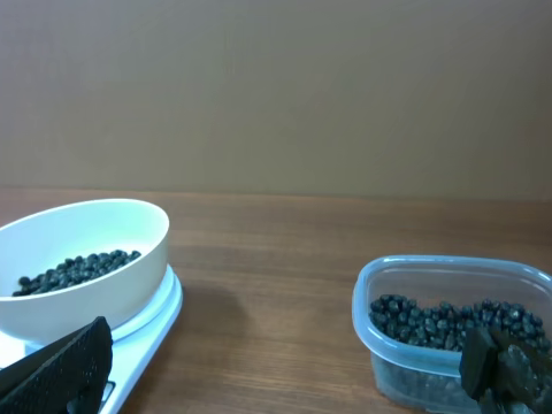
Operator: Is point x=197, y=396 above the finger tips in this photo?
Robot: no
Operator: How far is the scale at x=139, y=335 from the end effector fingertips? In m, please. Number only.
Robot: 0.280
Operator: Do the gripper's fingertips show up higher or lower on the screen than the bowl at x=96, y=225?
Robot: lower
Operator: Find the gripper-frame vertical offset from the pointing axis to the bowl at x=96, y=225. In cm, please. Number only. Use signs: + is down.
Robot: 11.3
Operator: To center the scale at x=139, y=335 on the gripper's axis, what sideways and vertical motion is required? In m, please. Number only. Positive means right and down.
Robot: (-0.136, 0.168)
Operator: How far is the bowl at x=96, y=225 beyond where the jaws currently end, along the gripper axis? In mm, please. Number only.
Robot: 279
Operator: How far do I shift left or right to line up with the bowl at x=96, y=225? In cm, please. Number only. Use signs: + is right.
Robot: -21.2
